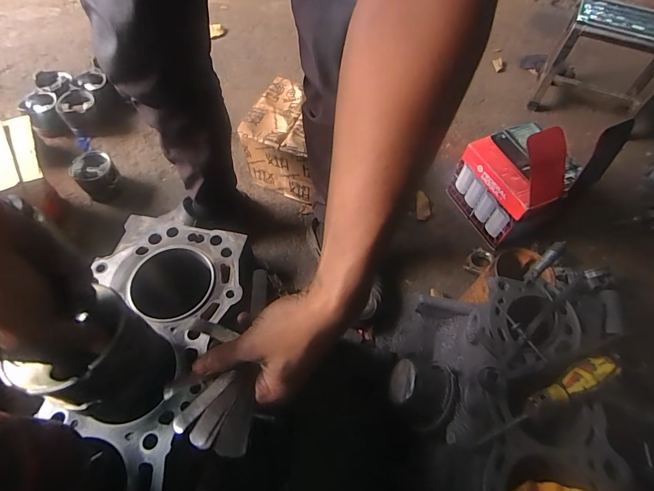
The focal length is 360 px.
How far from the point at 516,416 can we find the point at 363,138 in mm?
358

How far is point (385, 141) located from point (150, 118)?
48.3 cm

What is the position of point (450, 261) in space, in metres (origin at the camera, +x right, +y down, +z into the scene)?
(0.278, 0.035, 0.805)

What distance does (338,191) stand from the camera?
255mm

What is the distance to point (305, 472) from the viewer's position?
1.879 ft

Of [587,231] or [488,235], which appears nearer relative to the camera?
[488,235]

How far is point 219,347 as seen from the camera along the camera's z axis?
0.956 feet

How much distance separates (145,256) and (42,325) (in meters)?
0.21

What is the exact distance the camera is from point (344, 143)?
0.823 ft

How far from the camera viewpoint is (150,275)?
1.398ft

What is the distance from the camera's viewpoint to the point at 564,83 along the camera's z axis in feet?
3.62

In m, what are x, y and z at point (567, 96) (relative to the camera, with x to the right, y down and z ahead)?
(0.777, -0.481, 1.153)

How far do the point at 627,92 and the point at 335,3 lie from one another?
1150mm

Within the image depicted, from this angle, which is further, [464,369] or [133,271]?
[464,369]

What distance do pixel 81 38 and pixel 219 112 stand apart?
103.2 cm

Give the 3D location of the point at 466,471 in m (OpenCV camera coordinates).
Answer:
(0.152, 0.246, 0.390)

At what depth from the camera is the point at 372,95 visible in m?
0.23

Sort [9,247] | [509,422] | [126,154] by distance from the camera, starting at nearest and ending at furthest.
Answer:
1. [9,247]
2. [509,422]
3. [126,154]

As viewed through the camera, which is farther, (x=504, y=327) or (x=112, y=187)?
(x=112, y=187)

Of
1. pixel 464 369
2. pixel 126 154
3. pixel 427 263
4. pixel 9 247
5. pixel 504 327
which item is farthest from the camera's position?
pixel 126 154

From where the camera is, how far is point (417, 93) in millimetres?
216

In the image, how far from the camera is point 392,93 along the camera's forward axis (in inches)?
8.76

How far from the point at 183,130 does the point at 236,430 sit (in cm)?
47.2
